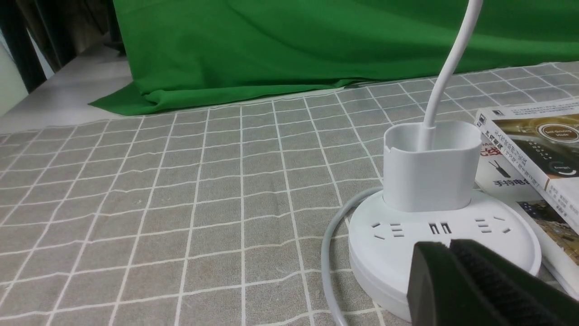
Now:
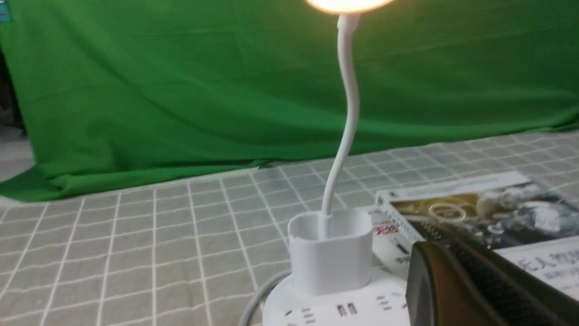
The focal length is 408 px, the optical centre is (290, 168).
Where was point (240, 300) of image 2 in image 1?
[325, 212]
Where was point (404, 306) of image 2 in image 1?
[506, 231]
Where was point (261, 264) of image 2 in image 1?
[346, 180]
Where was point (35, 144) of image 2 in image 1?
[131, 59]
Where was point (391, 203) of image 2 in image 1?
[494, 121]
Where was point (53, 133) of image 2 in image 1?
[146, 49]
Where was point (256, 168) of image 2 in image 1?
[341, 88]
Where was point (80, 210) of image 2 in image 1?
[173, 123]
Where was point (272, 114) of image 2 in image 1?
[362, 28]
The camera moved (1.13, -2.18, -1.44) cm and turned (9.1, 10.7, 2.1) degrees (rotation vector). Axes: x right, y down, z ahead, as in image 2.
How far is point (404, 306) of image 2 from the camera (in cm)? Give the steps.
Same point in image 1: (506, 231)
Lens distortion: small
Corrected for the turn = (506, 231) rotated by (-9.1, -10.7, -2.1) degrees = (425, 286)
Shift in x = 425 - 404 = 21 px
Pixels from centre = 425 - 290 = 135 px
Depth = (focal length · move right - pixels from centre · move ahead) / shift = (408 · 1.13 - 135 · (-1.44)) / 21 = (461.04 - (-194.4)) / 21 = 655.44 / 21 = 31.2 cm
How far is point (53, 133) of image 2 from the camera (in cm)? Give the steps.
Same point in image 1: (146, 49)
Lens distortion: small
Corrected for the turn = (146, 49) rotated by (-9.1, -10.7, -2.1) degrees = (56, 117)
Shift in y = 117 - 133 = -16 px
Pixels from centre = 117 - 168 = -51 px
Depth = (focal length · move down - pixels from centre · move ahead) / shift = (408 · (-2.18) - (-51) · (-1.44)) / (-16) = (-889.44 - 73.44) / (-16) = -962.88 / (-16) = 60.2 cm
